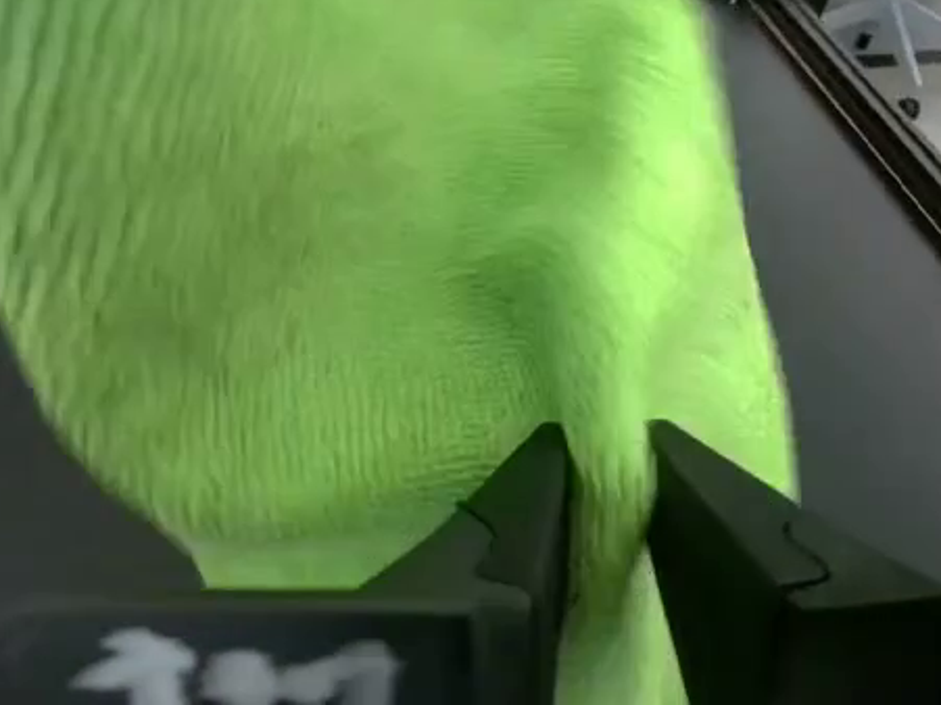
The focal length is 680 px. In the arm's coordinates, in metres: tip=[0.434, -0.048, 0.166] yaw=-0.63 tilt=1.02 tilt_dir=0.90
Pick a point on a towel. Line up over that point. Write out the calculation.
Towel: at (612, 424)
Spot straight below the gripper: (601, 448)
Error right in the picture ≈ -0.002 m
Error up in the picture ≈ -0.008 m, after correcting for the viewing angle (in raw pixels, the point is above the landing spot)
Picture right, in the arm's axes = (cos(yaw), sin(yaw)) = (cos(-0.63), sin(-0.63)) = (0.808, -0.589)
Picture up, in the arm's axes = (-sin(yaw), cos(yaw)) = (0.589, 0.808)
Move = error right × picture right + error up × picture up = -0.002 × (0.808, -0.589) + (-0.008) × (0.589, 0.808) = (-0.006, -0.005) m
Target = tip + move = (0.434, -0.048) + (-0.006, -0.005) = (0.428, -0.053) m
Length of the move = √((-0.006)² + (-0.005)²) = 0.008 m
Lined up before the move (within 0.02 m)? 0.008 < 0.02, so yes
